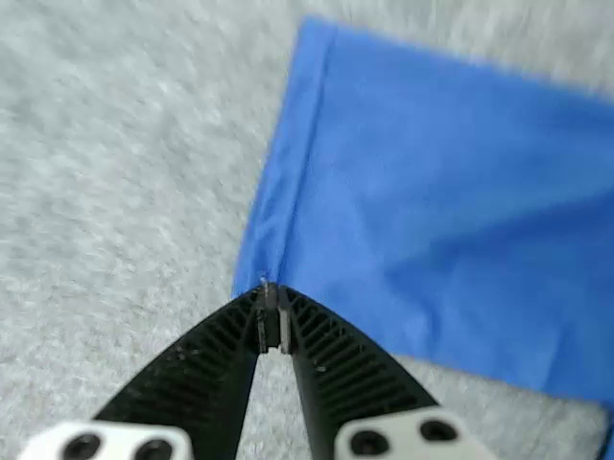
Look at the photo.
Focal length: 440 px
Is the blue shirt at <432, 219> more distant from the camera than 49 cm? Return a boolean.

false

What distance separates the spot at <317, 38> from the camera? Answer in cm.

21.6 cm

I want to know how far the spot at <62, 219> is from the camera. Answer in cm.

23.5 cm

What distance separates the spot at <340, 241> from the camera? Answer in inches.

8.9 in

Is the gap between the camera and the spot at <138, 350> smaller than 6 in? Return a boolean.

false

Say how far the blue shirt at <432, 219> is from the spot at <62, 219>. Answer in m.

0.194 m

